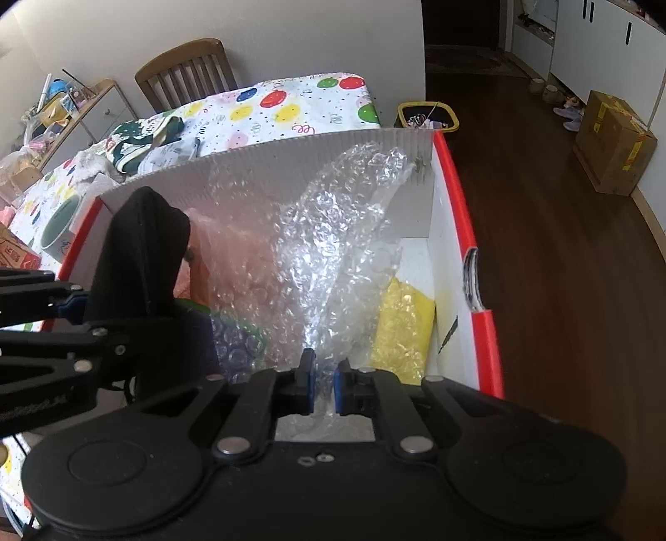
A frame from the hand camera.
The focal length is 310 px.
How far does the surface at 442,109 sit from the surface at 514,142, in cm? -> Straight line: 57.3 cm.
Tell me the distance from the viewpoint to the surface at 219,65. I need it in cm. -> Depth: 88.8 cm.
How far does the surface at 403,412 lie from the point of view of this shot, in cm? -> Depth: 7.1 cm.
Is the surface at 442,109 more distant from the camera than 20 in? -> yes
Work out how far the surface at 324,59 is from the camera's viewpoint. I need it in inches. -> I'd estimate 38.5 in.
